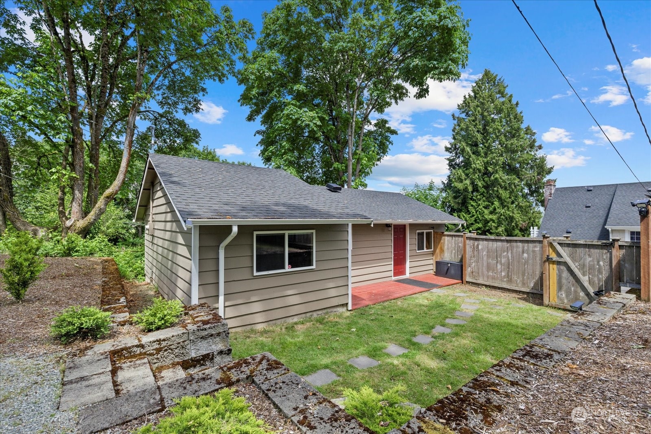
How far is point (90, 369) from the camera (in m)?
2.31
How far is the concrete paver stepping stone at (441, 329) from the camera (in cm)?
543.8
